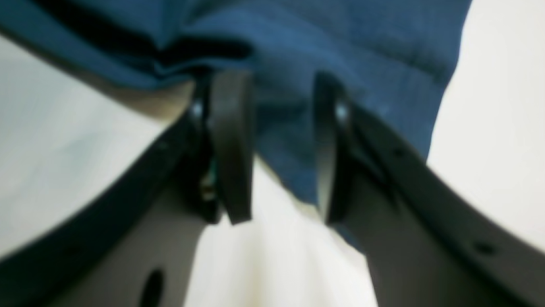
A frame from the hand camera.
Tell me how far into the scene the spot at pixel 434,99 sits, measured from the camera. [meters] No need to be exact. 0.19 m
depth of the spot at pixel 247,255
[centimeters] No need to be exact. 18 cm
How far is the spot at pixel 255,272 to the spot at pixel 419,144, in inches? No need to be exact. 4 in
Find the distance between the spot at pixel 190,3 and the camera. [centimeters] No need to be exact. 14 cm
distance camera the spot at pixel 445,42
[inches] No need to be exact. 7 in
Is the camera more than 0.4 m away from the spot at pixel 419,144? nope
